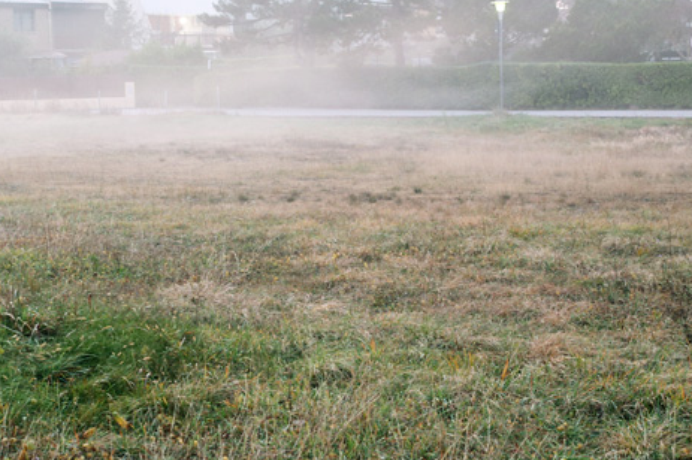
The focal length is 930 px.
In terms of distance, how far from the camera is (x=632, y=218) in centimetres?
953

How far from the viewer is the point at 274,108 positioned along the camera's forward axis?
4104cm

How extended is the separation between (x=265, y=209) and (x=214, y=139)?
41.6 feet

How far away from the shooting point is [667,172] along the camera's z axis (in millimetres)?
13346

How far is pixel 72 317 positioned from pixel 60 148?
16159 millimetres

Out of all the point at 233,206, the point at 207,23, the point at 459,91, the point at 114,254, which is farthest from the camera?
the point at 207,23

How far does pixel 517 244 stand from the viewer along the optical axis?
27.1ft

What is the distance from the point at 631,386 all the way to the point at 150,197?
8383 millimetres

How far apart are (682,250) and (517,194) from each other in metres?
3.77

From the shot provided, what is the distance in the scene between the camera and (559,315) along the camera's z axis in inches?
236

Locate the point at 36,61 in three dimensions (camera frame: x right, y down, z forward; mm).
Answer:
(-18230, -9938, 56311)

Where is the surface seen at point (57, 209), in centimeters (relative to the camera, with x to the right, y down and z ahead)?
(-327, -23, 1083)

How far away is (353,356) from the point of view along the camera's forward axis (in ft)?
17.1

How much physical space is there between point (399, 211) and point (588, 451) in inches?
251

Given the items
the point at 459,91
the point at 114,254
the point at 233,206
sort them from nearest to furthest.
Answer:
the point at 114,254 < the point at 233,206 < the point at 459,91

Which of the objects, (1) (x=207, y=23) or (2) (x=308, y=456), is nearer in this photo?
(2) (x=308, y=456)

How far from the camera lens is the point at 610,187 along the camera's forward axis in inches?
470

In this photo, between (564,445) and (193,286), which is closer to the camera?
(564,445)

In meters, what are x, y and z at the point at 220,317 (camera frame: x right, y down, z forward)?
(-0.80, 0.56, 6.06)

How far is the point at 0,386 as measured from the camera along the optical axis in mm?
4637

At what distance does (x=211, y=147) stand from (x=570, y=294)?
48.6 feet

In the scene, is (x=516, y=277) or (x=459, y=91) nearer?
(x=516, y=277)

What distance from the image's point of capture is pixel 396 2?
41585mm
